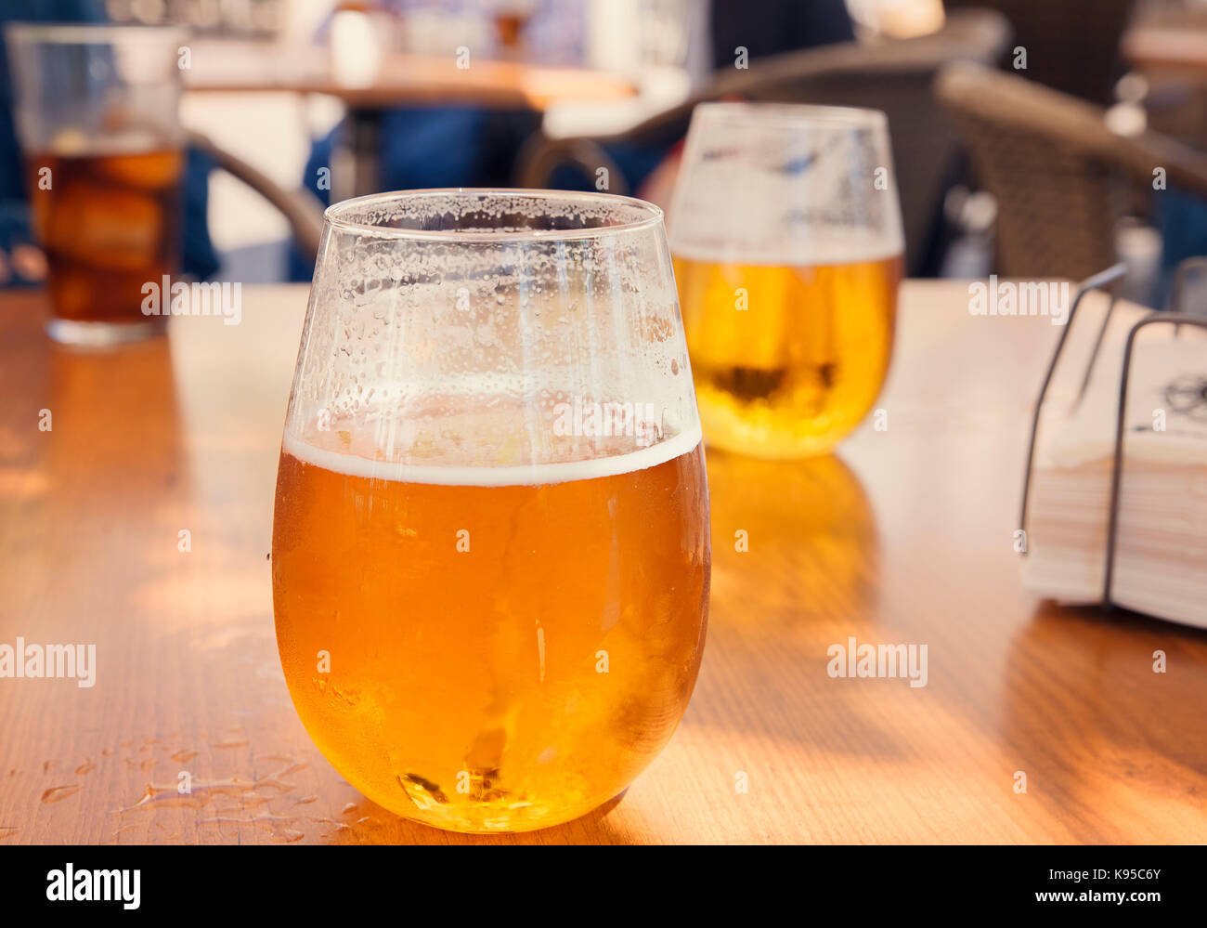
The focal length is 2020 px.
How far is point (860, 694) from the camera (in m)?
0.57
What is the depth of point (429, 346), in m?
0.47
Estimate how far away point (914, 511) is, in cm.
72.7
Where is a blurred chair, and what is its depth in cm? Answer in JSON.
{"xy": [824, 86], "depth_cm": 206.2}
